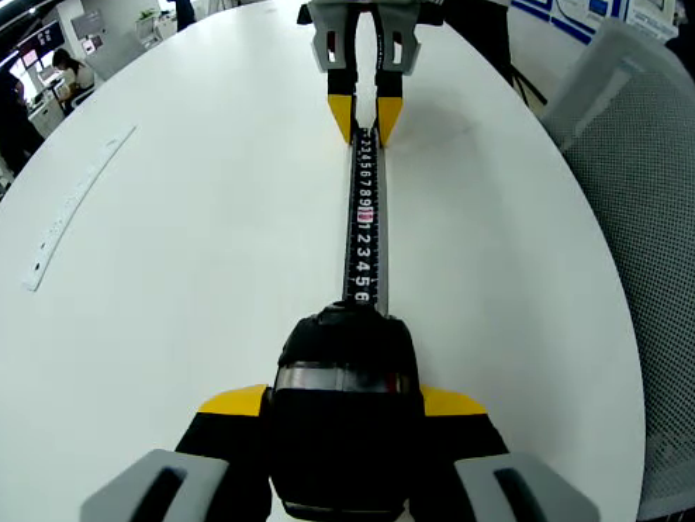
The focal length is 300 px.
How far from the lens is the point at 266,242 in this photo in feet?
0.664

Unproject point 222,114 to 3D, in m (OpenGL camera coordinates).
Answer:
(-0.158, 0.183, -0.319)

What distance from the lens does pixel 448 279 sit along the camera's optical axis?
0.178m

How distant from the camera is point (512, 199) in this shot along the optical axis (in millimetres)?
212

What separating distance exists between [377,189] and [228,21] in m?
1.157

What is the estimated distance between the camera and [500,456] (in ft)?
0.187

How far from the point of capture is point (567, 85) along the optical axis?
0.750ft

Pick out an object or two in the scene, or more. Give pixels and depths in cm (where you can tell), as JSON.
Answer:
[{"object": "black tape measure case", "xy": [343, 404], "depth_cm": 7.1}, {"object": "blade", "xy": [363, 214], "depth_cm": 20.3}, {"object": "mesh chair", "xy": [683, 234]}]

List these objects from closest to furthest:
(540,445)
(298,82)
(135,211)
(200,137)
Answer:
(540,445) < (135,211) < (200,137) < (298,82)

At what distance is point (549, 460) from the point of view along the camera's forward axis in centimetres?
11.1

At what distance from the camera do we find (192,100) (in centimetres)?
36.3

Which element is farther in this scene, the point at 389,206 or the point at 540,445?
the point at 389,206

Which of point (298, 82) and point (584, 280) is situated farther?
point (298, 82)

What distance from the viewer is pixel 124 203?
0.808ft

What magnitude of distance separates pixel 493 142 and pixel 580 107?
143 millimetres

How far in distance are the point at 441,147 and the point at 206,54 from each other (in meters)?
0.644

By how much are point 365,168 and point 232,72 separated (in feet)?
1.235

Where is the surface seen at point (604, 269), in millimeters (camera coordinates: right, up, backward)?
(204, -8, -170)
